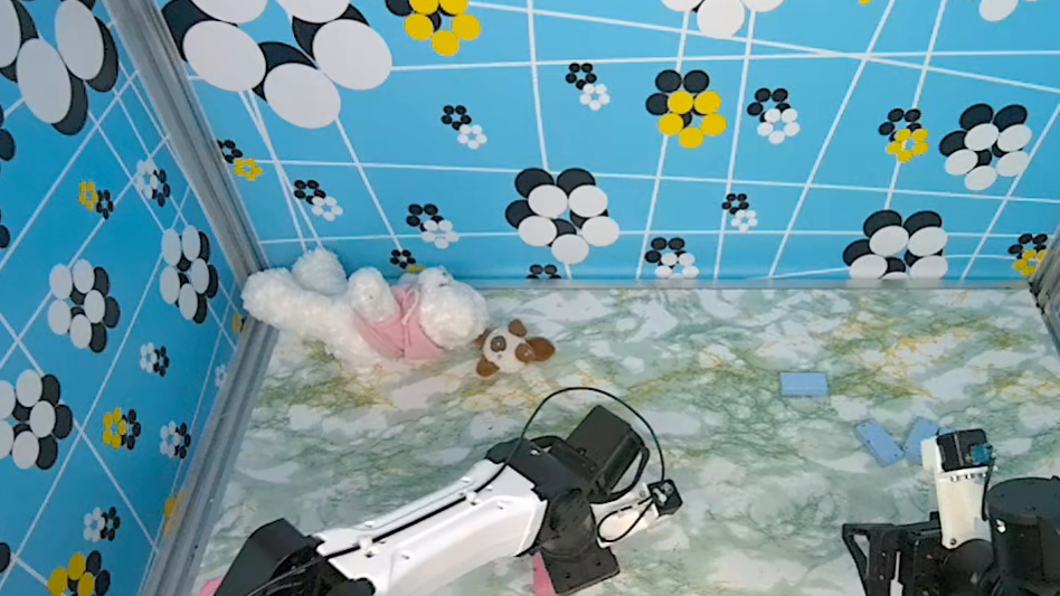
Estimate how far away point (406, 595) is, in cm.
51.5
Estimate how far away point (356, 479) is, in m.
1.019
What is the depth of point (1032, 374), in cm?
111.8
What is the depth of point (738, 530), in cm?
97.7
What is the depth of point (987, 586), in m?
0.626
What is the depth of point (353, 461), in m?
1.042
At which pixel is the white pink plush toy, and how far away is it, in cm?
(365, 320), 103.6 cm
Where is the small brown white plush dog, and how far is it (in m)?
(508, 349), 1.112 m
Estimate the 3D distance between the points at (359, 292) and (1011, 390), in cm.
85.9
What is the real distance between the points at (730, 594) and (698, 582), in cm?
3.8
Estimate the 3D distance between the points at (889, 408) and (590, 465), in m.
0.544
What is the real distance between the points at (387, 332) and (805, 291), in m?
0.602
